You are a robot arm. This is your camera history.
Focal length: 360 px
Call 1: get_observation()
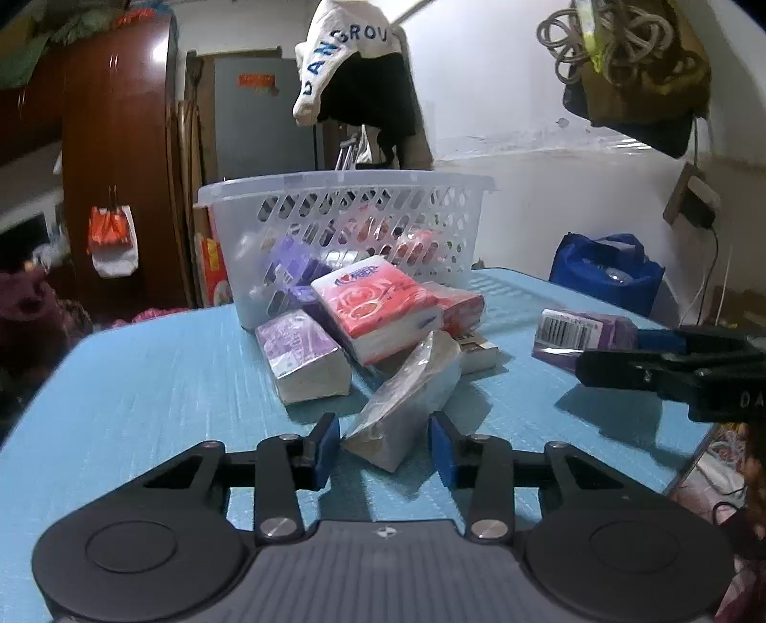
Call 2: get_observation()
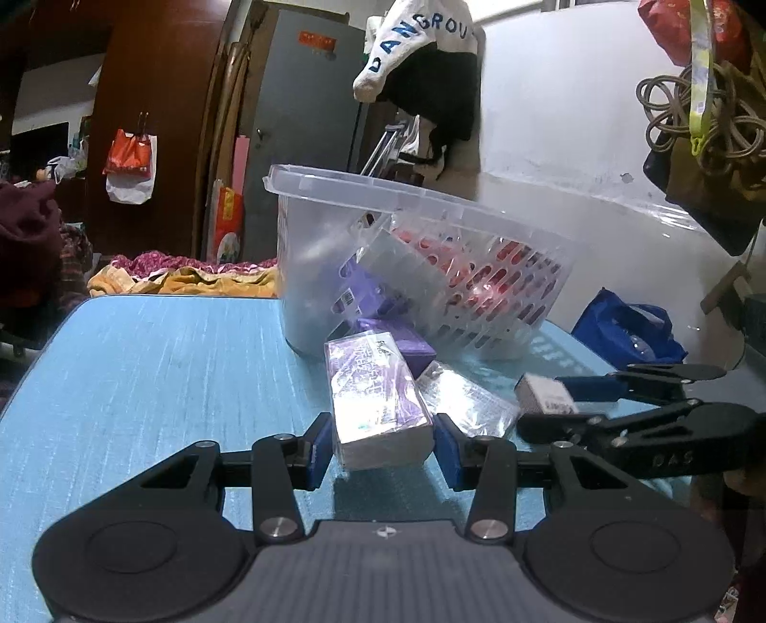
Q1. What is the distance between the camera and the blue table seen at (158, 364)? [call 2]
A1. Around 8.2 inches

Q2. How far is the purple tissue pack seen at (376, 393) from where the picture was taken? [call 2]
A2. Around 6.1 inches

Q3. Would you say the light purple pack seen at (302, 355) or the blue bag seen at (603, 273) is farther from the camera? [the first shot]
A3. The blue bag

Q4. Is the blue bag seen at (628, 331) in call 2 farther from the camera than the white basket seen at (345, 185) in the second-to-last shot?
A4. Yes

